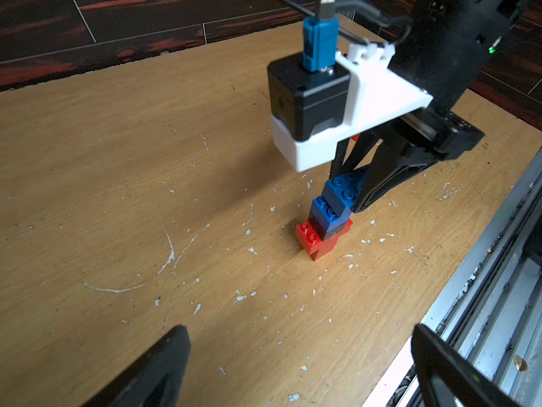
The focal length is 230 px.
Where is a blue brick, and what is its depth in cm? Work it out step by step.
Position in the image: (321, 211)
Endpoints: (311, 206), (341, 224)
Span in the image = √((341 - 311)² + (224 - 206)²) = 35 px
Physical span ≈ 3.5 cm
Depth = focal length · physical span / span in the image = 230 · 3.5 / 35 = 23.0 cm
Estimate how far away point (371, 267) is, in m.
0.312
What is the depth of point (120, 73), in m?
0.464
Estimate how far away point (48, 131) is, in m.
0.365
